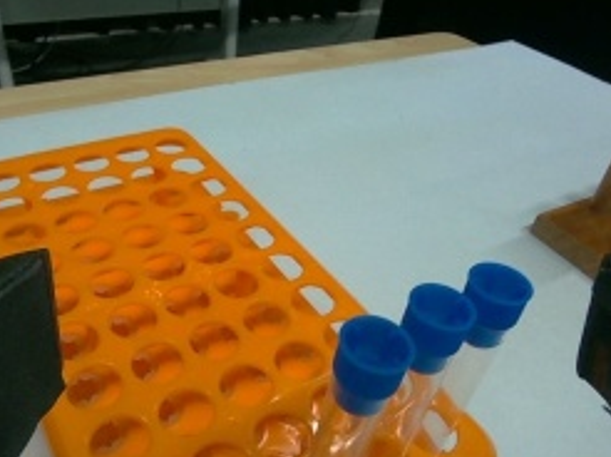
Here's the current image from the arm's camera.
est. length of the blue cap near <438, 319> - 2cm
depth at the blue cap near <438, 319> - 13cm
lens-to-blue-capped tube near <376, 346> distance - 12cm
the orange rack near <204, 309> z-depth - 21cm
